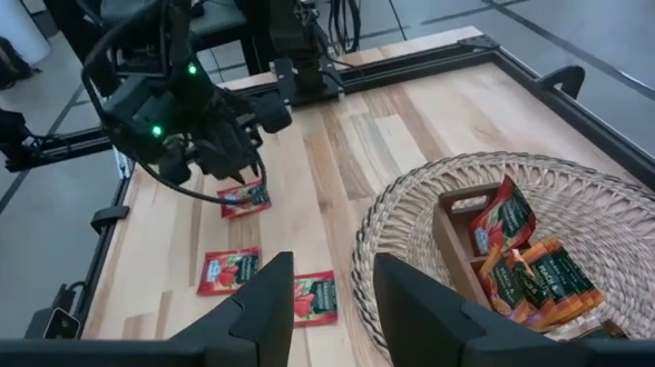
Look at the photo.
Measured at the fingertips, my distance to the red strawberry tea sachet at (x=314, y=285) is 12.9 in.
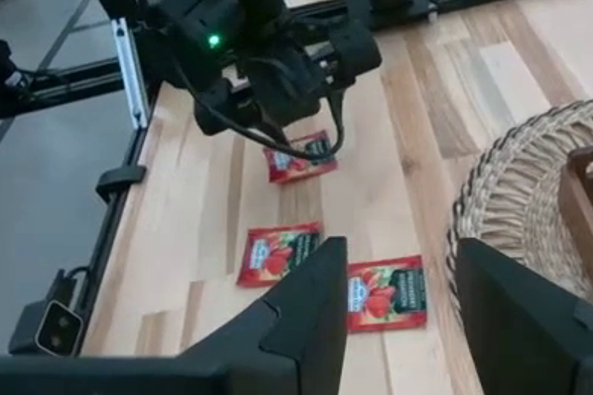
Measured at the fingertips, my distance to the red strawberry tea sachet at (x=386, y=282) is 12.7 in.
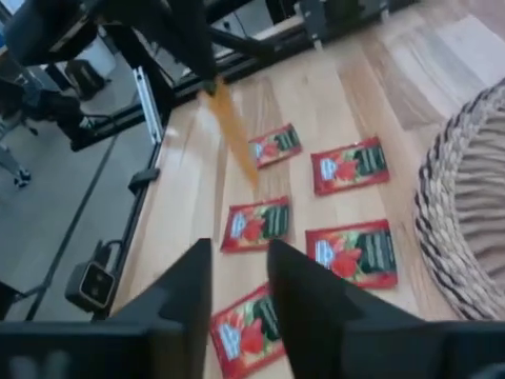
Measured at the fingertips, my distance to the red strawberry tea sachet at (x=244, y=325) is 8.7 in.
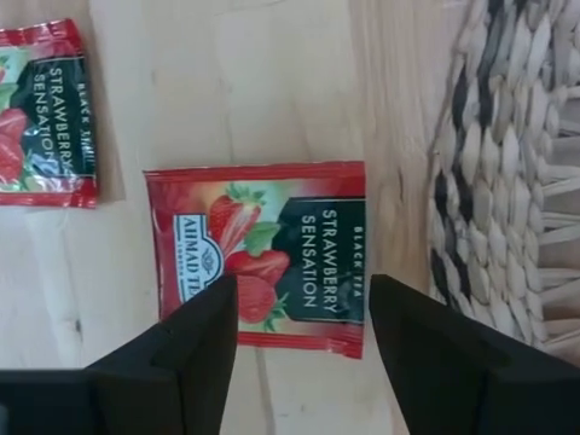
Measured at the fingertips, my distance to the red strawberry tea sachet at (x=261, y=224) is 1.2 in.
